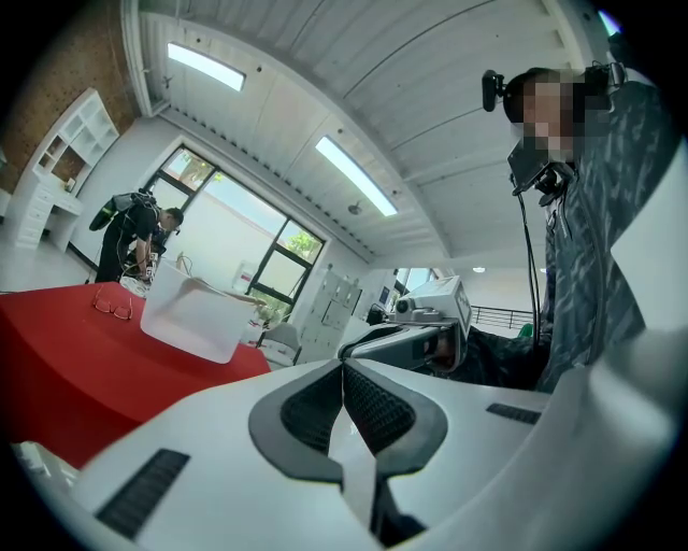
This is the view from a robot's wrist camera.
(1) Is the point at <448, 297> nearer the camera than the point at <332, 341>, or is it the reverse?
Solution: The point at <448, 297>
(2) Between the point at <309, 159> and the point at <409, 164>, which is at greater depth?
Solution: The point at <309, 159>
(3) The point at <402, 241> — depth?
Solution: 3.20 m
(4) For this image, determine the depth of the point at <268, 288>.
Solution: 3.14 m
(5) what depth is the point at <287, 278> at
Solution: 3.39 m
